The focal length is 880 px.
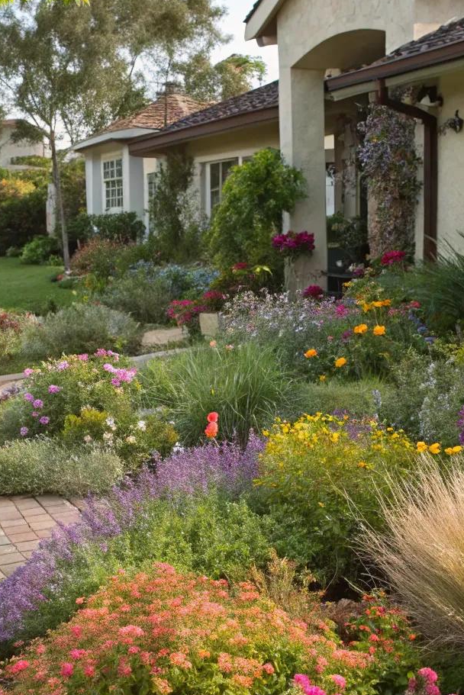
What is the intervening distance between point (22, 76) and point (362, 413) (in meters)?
18.6

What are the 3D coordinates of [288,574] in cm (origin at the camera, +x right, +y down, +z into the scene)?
(22, 88, 347)

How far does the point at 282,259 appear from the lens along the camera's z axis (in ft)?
42.5

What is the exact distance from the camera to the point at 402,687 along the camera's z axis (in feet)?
10.1

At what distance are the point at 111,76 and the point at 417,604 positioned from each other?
21.3 metres

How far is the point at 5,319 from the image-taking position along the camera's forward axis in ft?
39.1

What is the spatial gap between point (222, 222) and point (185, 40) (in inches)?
817

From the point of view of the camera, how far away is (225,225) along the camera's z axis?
1342cm

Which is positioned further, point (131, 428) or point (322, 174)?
point (322, 174)

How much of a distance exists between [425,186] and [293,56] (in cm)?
393

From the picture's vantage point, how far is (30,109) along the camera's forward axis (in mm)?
22274

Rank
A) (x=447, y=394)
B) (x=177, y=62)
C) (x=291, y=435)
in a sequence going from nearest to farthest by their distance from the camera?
1. (x=291, y=435)
2. (x=447, y=394)
3. (x=177, y=62)

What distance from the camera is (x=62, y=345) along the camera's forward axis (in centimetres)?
1067

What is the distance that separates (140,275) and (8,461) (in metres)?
9.81

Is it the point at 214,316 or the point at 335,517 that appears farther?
the point at 214,316

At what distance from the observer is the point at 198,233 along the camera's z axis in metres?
17.5

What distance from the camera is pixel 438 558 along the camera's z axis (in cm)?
314

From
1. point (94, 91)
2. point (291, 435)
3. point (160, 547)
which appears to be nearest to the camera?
point (160, 547)

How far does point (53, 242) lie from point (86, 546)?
23.2 metres

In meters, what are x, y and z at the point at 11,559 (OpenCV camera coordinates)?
(-1.19, 1.15, 4.83)

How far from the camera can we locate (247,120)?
14.9 meters

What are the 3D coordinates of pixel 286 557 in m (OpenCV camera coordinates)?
(0.23, 0.89, 3.79)
